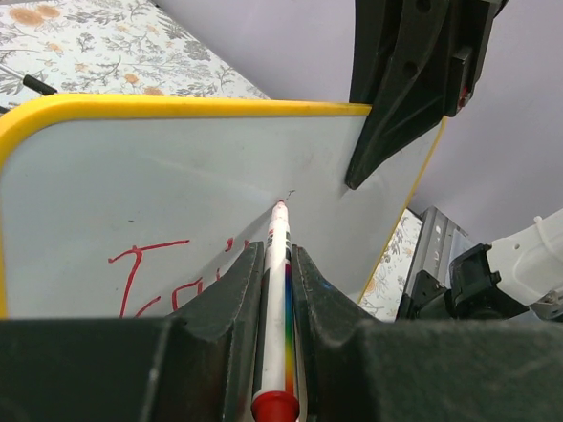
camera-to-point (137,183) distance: 5.0 inches
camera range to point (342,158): 9.0 inches
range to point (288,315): 4.1 inches
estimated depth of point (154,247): 5.8 inches
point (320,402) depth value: 2.5 inches
